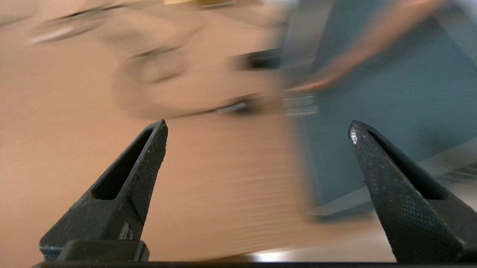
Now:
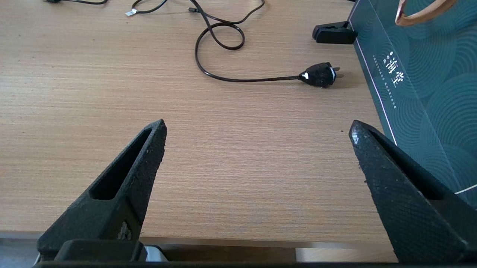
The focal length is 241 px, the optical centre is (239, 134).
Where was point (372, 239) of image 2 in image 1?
[294, 244]
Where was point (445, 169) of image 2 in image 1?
[340, 186]
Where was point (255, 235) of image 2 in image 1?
[203, 257]
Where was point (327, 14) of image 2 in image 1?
[255, 41]
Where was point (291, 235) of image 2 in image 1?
[232, 252]
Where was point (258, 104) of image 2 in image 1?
[198, 136]
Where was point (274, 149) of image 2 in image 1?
[214, 178]
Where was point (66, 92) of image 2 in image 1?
out of view
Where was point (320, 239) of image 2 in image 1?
[255, 251]
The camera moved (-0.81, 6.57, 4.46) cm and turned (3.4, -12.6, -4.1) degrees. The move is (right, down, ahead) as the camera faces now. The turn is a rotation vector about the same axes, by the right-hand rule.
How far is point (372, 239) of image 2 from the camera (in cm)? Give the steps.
Same point in image 1: (294, 244)
Lens distortion: small
Without the rotation = (294, 244) rotated by (-3.4, 12.6, 4.1) degrees = (347, 277)
Disparity in y = 277 - 239 = 38 px
Pixels from centre = 277 - 134 = 143 px
Depth = (focal length * move down - pixels from centre * move ahead) / disparity = (241 * 6.57 - 143 * 4.46) / 38 = (1583.37 - 637.78) / 38 = 945.59 / 38 = 24.9 cm
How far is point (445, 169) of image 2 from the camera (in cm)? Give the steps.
Same point in image 1: (340, 186)
Lens distortion: small
Without the rotation = (340, 186) rotated by (-3.4, 12.6, 4.1) degrees = (407, 219)
Disparity in y = 219 - 169 = 50 px
Pixels from centre = 219 - 134 = 85 px
Depth = (focal length * move down - pixels from centre * move ahead) / disparity = (241 * 6.57 - 85 * 4.46) / 50 = (1583.37 - 379.1) / 50 = 1204.27 / 50 = 24.1 cm
